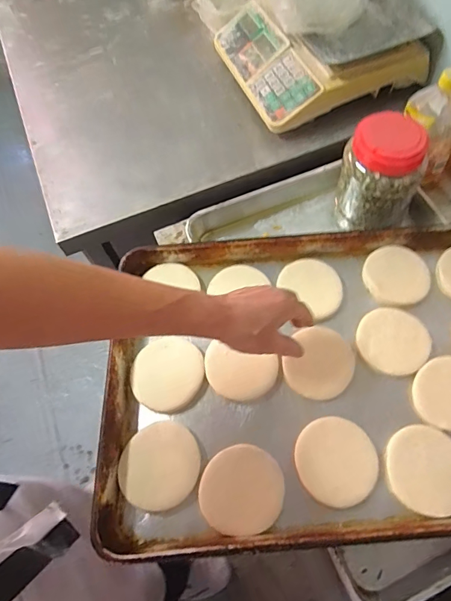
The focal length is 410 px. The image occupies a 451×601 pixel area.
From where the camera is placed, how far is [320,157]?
789mm

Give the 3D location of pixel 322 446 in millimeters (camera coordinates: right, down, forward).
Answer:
(123, 184, 520)

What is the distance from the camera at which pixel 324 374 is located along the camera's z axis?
56.7 centimetres

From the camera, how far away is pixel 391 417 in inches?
21.02

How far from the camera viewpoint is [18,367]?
1.557 m

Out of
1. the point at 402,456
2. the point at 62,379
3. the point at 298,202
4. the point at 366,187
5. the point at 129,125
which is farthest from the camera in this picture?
the point at 62,379

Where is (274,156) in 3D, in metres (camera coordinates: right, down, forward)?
(0.100, -0.290, 0.812)

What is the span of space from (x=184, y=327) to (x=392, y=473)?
32.4 centimetres

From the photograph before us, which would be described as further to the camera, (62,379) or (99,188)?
(62,379)

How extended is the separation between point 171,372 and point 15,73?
0.900m

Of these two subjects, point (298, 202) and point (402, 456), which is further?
point (298, 202)

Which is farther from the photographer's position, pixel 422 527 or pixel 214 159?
pixel 214 159

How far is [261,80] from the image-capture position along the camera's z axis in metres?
0.855

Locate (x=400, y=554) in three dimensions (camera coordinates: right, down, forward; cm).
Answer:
(22.2, 32.1, 51.9)

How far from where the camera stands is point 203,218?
74.0 cm

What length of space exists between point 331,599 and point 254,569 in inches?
32.66

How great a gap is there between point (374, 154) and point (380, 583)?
57.1cm

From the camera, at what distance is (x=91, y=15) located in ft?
3.672

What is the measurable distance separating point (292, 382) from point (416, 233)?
1.023ft

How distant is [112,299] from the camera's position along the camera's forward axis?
1.210ft

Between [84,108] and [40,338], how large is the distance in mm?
758

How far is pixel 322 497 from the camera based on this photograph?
499 mm

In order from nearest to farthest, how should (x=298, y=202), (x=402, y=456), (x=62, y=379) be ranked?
(x=402, y=456) → (x=298, y=202) → (x=62, y=379)
